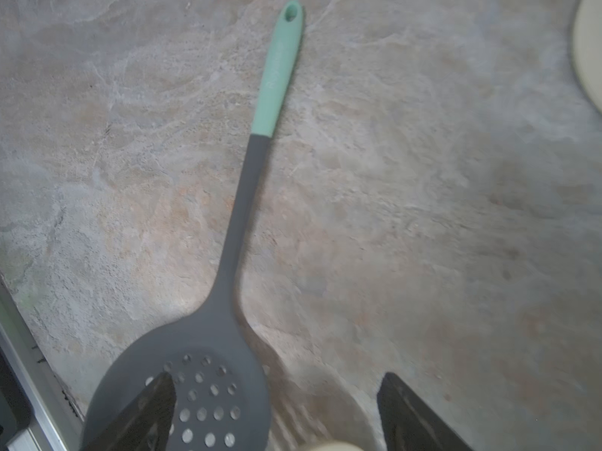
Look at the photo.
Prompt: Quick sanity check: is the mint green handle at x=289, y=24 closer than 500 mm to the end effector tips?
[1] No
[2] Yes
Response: 2

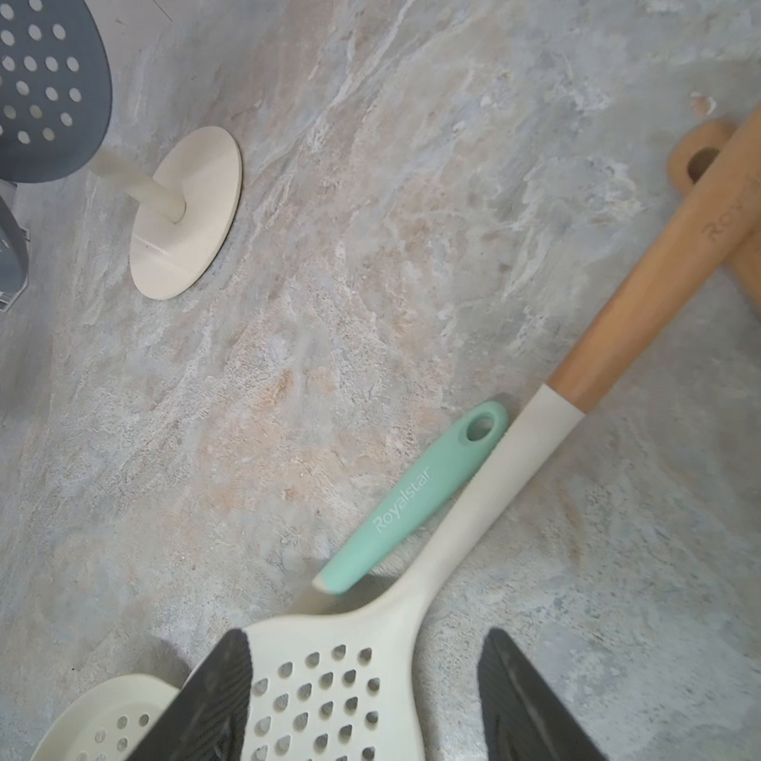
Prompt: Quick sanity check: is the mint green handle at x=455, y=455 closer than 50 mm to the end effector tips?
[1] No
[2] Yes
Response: 1

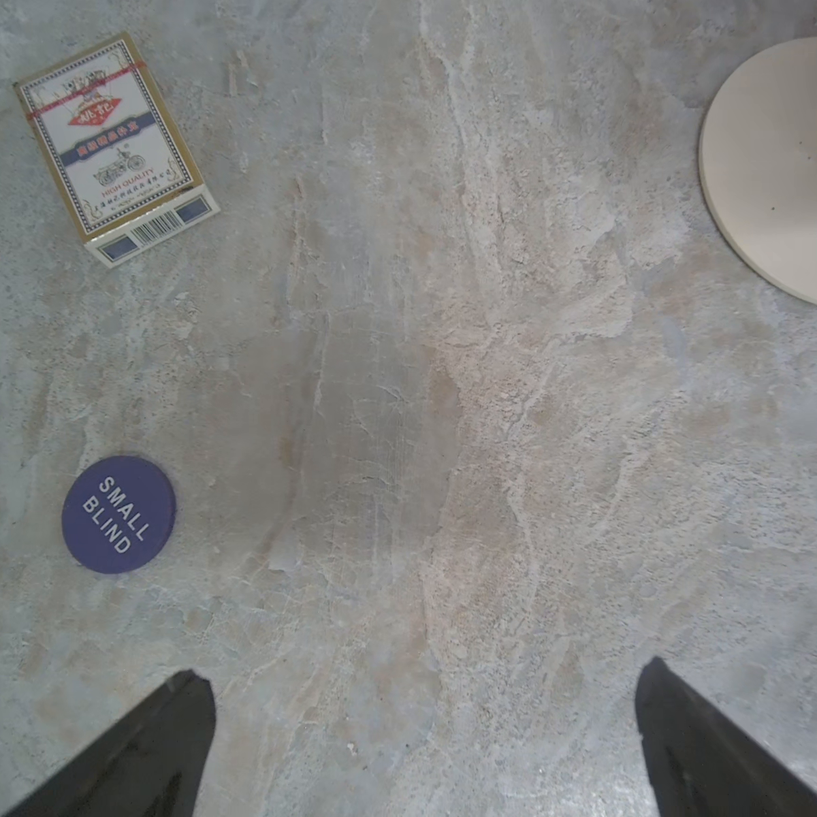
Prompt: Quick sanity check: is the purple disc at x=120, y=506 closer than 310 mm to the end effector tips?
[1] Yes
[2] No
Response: 1

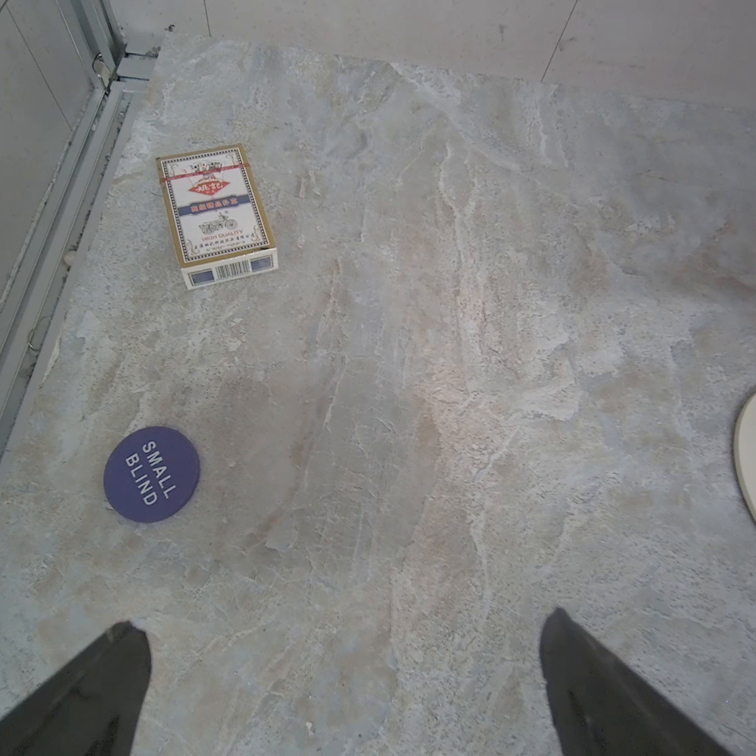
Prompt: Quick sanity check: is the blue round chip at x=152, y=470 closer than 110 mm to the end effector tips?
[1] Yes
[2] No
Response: 2

